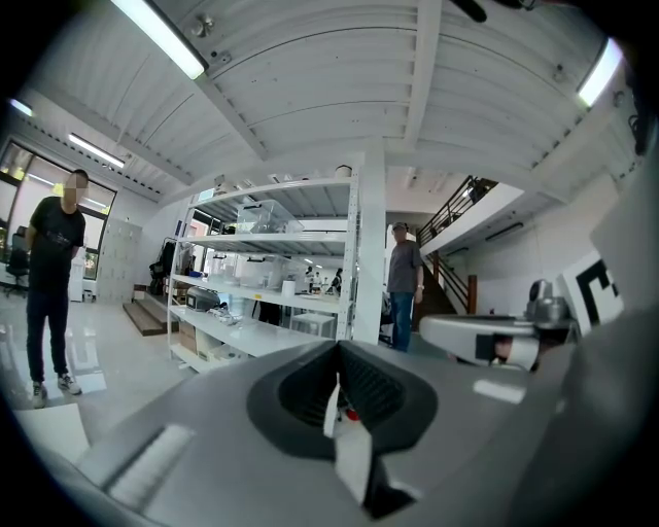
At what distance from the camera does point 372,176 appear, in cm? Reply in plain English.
Along the camera's viewing axis, point 372,176 is 142 centimeters out.
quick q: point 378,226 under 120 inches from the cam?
yes
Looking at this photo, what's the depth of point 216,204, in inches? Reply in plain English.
Seen from the camera, point 216,204 lies at a depth of 53 inches.
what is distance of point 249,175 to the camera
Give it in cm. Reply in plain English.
Point 249,175 lies at roughly 199 centimeters from the camera.
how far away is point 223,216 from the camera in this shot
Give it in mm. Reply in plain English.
The estimated depth of point 223,216 from the camera is 1696 millimeters.
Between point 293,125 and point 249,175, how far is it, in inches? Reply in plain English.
The direct distance between point 249,175 and point 293,125 works out to 40 inches.
